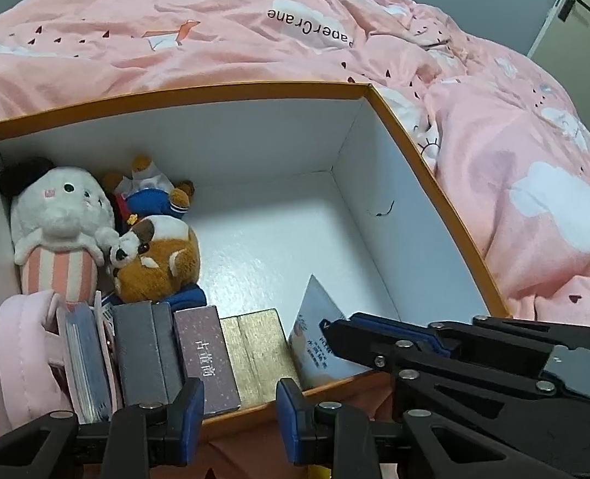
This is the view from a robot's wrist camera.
Camera-wise, the spot at [363, 175] or the spot at [66, 126], which is closer?
1: the spot at [66, 126] 2: the spot at [363, 175]

1: the spot at [66, 126]

The spot at [57, 427] is less than 0.2 meters from camera, true?
1: Yes 2: No

1: Yes

Is the spot at [20, 131] less than 0.1 meters out from the lens?
1: Yes 2: No

2: No

need distance the spot at [336, 283] to the spot at [295, 194]
1: 0.052 meters 2: 0.030 meters 3: 0.151 meters 4: 0.088 meters

4: 0.088 meters

